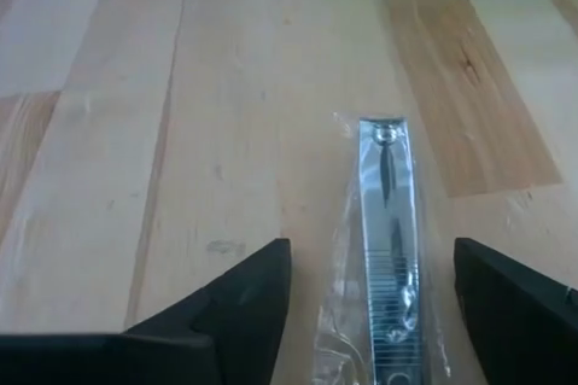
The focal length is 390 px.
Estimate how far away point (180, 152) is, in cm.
13.7
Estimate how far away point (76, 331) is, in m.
0.106
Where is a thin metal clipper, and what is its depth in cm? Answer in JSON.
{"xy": [386, 184], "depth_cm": 11.0}
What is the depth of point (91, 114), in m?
0.149
